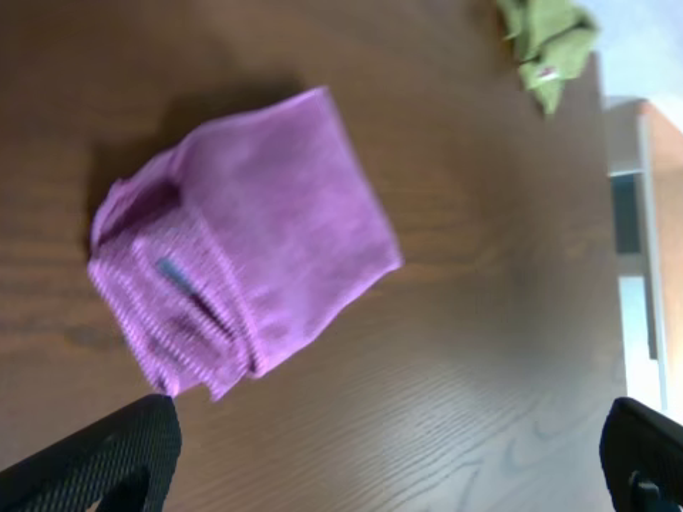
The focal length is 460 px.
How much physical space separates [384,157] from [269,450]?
0.724 feet

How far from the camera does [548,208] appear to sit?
0.582m

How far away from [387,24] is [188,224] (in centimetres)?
26.0

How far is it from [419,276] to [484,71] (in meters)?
0.253

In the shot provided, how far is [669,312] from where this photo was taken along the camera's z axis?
102.5cm

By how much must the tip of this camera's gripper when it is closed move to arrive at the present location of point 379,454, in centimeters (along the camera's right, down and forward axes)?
(2.0, 11.0, 23.9)

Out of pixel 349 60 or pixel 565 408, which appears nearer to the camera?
pixel 349 60

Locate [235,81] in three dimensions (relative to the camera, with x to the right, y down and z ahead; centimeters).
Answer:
(-6.0, -10.0, 27.1)

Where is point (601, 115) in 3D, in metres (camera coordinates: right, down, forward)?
(0.460, -0.248, 0.773)

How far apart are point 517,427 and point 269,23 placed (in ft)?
1.478

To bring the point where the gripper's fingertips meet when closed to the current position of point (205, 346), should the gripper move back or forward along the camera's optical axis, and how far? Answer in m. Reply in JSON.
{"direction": "forward", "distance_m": 0.122}

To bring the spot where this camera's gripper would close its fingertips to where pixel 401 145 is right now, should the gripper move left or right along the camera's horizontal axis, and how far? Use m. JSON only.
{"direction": "right", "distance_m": 0.042}

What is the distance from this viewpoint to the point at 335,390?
308 millimetres

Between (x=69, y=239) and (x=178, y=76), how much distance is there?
10.0 cm

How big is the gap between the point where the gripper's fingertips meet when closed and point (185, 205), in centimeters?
14.9

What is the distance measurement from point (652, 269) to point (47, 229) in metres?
1.154

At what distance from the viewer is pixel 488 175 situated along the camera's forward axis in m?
0.472

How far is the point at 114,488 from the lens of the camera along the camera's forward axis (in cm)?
8.1

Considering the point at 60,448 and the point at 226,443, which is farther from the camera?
the point at 226,443

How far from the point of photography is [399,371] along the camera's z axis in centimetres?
35.5

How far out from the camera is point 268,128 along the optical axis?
0.790ft

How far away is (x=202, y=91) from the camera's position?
25.6cm

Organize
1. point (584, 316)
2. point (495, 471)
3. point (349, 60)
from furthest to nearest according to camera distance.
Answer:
1. point (584, 316)
2. point (495, 471)
3. point (349, 60)

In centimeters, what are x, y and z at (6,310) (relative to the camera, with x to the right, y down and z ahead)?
(-13.1, 2.2, 19.4)

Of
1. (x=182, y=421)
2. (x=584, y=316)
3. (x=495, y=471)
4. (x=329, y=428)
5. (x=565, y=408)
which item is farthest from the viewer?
(x=584, y=316)

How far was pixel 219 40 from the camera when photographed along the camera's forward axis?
26.6cm
